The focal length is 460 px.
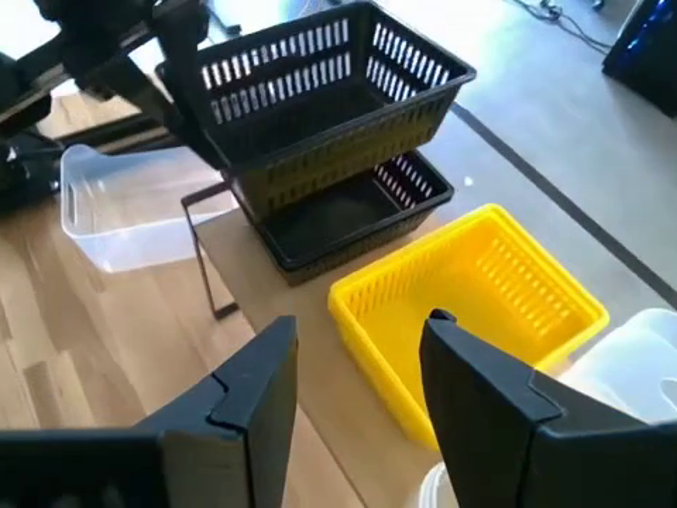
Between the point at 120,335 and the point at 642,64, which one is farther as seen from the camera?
the point at 642,64

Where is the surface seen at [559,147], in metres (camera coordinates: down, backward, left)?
(-0.506, -2.219, -1.045)

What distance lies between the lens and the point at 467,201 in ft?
6.351

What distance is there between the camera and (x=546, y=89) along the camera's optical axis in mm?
2490

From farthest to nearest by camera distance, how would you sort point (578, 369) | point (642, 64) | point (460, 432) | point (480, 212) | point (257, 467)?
point (642, 64) > point (480, 212) > point (578, 369) > point (460, 432) > point (257, 467)

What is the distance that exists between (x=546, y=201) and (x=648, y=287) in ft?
1.653

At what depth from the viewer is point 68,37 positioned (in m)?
0.227

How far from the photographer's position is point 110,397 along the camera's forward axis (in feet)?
1.448

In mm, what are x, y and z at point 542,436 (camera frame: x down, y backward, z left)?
(24, -60, -26)

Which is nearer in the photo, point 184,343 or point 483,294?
point 483,294

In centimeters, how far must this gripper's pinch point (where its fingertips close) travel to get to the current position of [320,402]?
23.0

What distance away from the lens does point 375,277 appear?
0.319 meters

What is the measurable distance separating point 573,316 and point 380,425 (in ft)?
0.505

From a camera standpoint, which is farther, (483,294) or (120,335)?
(120,335)

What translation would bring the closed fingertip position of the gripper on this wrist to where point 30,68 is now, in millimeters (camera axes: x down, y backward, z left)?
(-116, -122, 167)

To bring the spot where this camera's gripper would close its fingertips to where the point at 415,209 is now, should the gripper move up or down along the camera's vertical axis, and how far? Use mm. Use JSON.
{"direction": "up", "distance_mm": 55}

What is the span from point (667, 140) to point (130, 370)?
275.7cm

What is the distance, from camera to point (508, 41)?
272.4 cm

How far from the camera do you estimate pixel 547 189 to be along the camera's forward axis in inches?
80.39

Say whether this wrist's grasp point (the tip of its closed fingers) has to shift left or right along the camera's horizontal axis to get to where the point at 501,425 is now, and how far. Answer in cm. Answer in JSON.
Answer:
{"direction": "right", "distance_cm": 1.9}

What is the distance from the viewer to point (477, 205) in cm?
192.5

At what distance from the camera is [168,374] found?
1.516ft

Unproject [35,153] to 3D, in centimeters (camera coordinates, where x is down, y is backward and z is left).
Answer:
(-12.6, -55.3, 37.9)

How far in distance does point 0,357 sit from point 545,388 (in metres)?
0.538

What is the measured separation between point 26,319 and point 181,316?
0.163 metres

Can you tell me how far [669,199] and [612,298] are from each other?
2.333ft

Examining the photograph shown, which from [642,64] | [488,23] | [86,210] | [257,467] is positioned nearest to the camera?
[257,467]
